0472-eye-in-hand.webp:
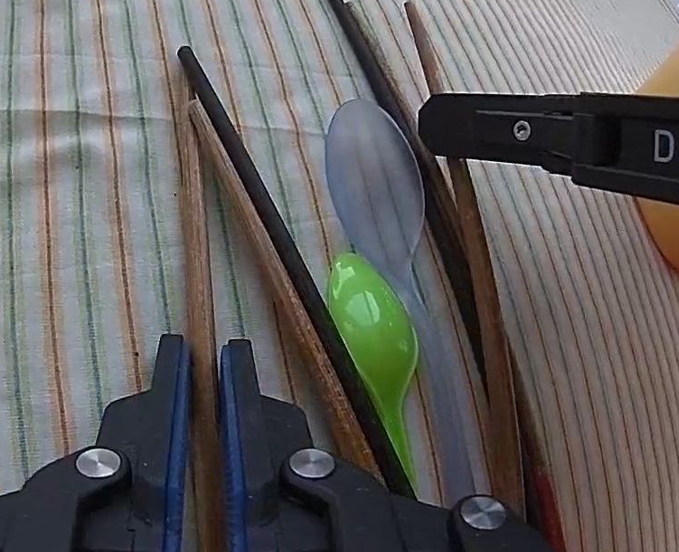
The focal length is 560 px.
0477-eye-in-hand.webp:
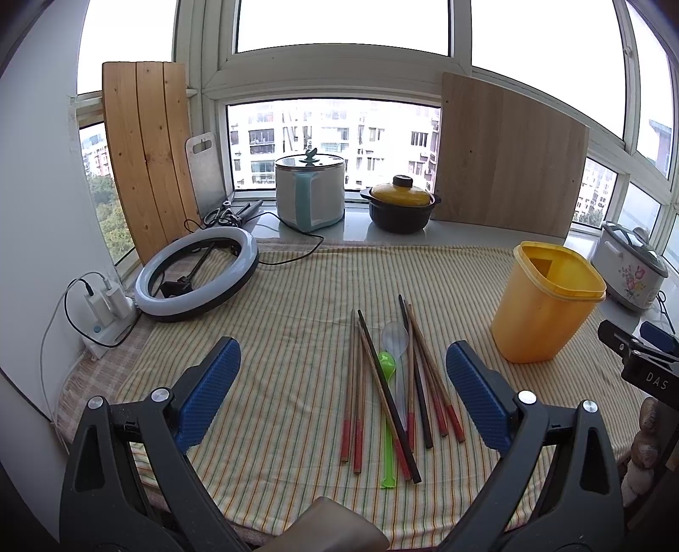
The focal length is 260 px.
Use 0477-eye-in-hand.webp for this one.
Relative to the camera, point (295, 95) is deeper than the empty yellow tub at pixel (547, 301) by 32.5 cm.
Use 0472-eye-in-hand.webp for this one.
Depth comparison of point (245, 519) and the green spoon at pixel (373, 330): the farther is the green spoon at pixel (373, 330).
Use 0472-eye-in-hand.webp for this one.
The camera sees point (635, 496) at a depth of 18.1 cm.
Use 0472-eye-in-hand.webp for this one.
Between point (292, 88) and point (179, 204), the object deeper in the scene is point (292, 88).
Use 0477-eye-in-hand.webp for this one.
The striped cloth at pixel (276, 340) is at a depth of 32.7 cm.
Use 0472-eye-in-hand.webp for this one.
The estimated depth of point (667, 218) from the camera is 22.7 cm.
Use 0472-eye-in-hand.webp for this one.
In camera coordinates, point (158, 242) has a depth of 13.0 cm.
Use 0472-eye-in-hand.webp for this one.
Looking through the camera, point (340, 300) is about 14.4 cm away.
